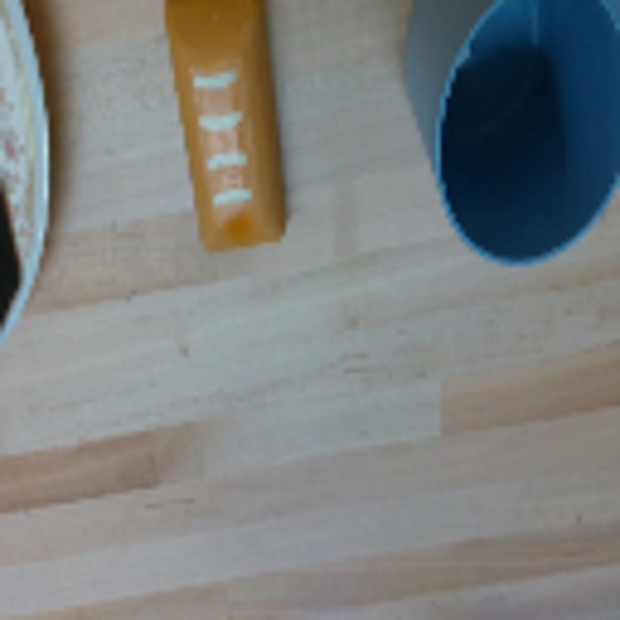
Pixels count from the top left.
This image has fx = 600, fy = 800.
<question>Depth to the surface at (79,472), please.</question>
<answer>42.0cm.</answer>
<question>Need to know how much deeper the surface at (181,559) is than the surface at (263,288).</question>
<answer>8.0cm.</answer>
<question>How far does the surface at (472,554) lie from the point of view of this shot?</question>
<answer>44.8cm.</answer>
<question>Looking at this photo, what's the depth of the surface at (60,317)?</question>
<answer>37.6cm.</answer>
<question>How far away does the surface at (423,360) sit from the point where this was shot?</question>
<answer>38.8cm.</answer>
<question>What depth would a depth sensor at the camera report for the surface at (477,438)?</question>
<answer>41.0cm.</answer>
